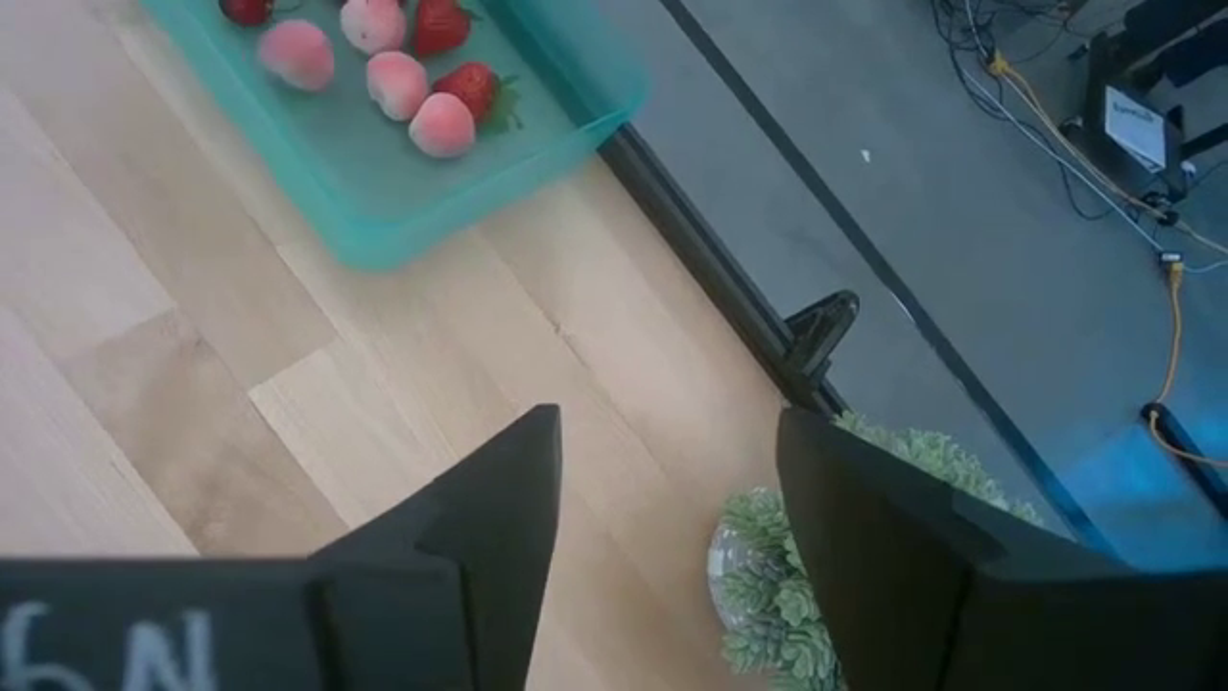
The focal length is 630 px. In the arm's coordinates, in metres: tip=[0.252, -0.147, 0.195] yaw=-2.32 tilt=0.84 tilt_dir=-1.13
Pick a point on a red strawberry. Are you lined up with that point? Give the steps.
Red strawberry: at (446, 31)
Going straight down, the gripper lands at: (460, 551)
Offset right in the image ~ -0.042 m
Offset up in the image ~ 0.276 m
Image right, in the arm's axes = (cos(yaw), sin(yaw)) = (cos(-2.32), sin(-2.32)) = (-0.681, -0.732)
Image up, in the arm's axes = (-sin(yaw), cos(yaw)) = (0.732, -0.681)
Move = offset right * image right + offset up * image up = -0.042 * (-0.681, -0.732) + 0.276 * (0.732, -0.681) = (0.231, -0.157) m
Target = tip + move = (0.252, -0.147) + (0.231, -0.157) = (0.483, -0.304) m
Distance to move = sqrt(0.231**2 + (-0.157)**2) = 0.279 m
Lined up (within 0.02 m)? 0.279 >= 0.02, so no
